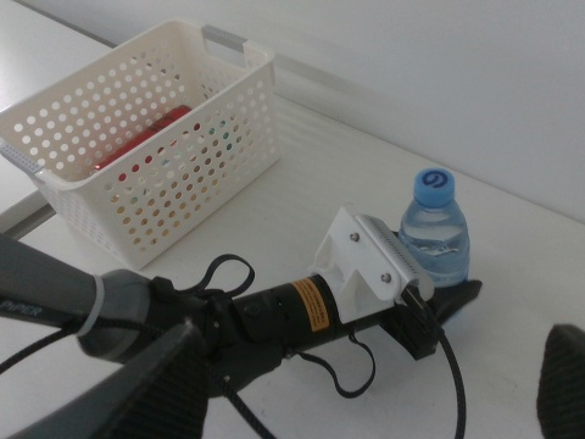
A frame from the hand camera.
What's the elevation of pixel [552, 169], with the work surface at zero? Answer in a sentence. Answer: Pixel [552, 169] is 5.4 cm above the work surface.
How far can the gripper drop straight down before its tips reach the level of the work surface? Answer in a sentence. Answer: To bring its tips level with the work surface, the hand must descend 34.6 cm.
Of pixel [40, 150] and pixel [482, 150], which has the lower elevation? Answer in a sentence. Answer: The one that's lower is pixel [482, 150].
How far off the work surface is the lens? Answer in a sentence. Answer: The camera is 45.5 cm above the work surface.
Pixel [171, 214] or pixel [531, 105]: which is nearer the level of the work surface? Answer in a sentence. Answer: The one that's lower is pixel [171, 214].
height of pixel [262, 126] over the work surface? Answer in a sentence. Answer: Measured up from the work surface, pixel [262, 126] is at 6.9 cm.
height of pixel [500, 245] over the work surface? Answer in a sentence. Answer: Pixel [500, 245] is 0.0 cm above the work surface.
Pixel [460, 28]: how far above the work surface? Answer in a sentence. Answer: Pixel [460, 28] is 18.0 cm above the work surface.
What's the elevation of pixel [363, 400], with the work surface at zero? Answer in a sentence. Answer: Relative to the work surface, the height of pixel [363, 400] is 0.0 cm.
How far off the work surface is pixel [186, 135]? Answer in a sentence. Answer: Measured up from the work surface, pixel [186, 135] is at 12.6 cm.
